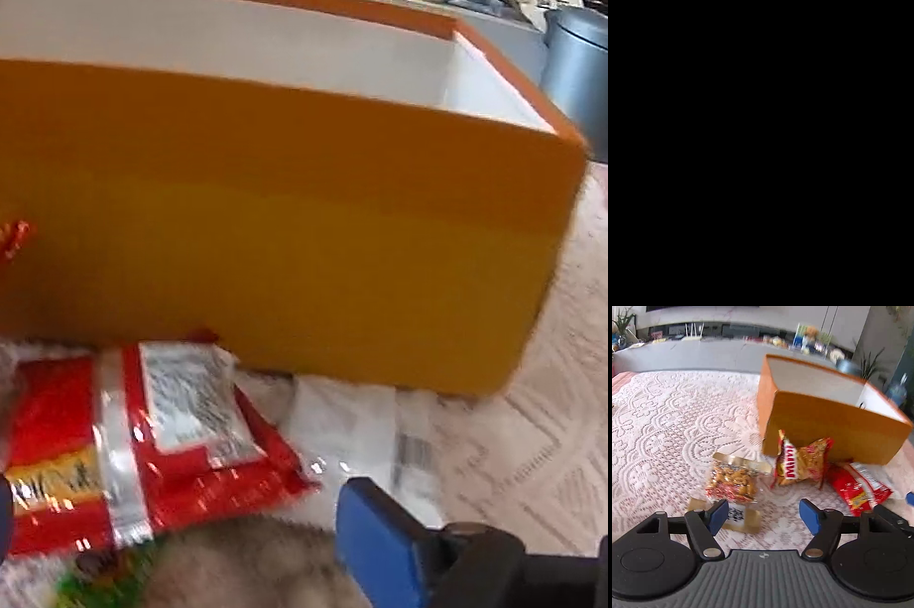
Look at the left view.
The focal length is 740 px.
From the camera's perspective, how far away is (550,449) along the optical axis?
30.5 cm

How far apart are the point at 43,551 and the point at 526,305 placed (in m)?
0.20

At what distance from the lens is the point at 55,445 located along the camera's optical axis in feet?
0.66

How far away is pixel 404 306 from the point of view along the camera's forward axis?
0.28m

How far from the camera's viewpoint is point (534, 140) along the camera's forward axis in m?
0.24

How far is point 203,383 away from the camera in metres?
0.23

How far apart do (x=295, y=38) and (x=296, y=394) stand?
0.796 feet

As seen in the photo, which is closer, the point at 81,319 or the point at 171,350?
the point at 171,350

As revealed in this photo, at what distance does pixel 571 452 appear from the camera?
0.30m

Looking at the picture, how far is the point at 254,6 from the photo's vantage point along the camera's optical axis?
412 mm

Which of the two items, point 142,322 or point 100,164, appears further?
point 142,322

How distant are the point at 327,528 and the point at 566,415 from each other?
16.5cm

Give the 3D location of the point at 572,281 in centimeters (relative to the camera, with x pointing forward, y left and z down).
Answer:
(42.8, -16.3, -1.3)

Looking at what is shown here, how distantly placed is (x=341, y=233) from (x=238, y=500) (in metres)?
0.11

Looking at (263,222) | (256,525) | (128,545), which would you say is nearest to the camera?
(128,545)

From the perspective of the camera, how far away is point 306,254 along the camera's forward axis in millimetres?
267

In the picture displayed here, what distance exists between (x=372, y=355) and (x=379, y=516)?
180 mm

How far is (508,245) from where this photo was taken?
0.874ft

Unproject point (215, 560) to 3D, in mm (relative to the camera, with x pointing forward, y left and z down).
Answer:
(226, 26, 82)

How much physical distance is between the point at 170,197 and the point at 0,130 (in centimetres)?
6.4

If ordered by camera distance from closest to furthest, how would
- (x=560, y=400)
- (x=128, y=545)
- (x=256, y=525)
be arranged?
(x=128, y=545)
(x=256, y=525)
(x=560, y=400)

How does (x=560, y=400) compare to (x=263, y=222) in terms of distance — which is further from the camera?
(x=560, y=400)

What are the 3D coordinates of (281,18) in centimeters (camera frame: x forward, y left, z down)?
(41.8, 0.9, -16.8)
